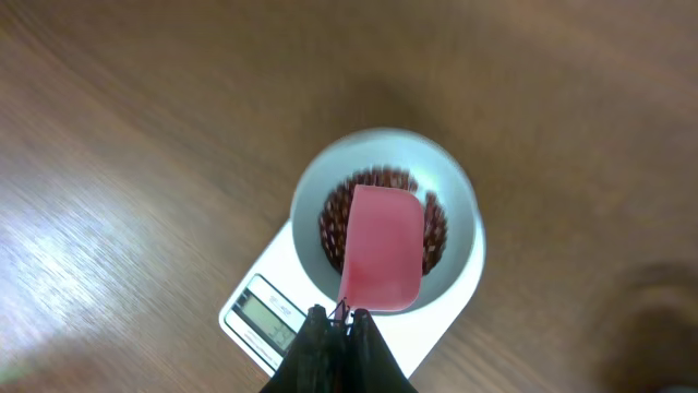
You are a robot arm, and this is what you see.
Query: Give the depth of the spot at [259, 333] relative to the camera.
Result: 30.0 centimeters
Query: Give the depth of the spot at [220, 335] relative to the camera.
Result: 32.2 centimeters
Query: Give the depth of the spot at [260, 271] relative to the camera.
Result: 30.2 centimeters
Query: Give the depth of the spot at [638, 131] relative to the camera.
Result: 29.3 centimeters
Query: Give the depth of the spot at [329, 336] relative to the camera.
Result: 7.5 centimeters
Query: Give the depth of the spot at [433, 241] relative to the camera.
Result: 25.9 centimeters
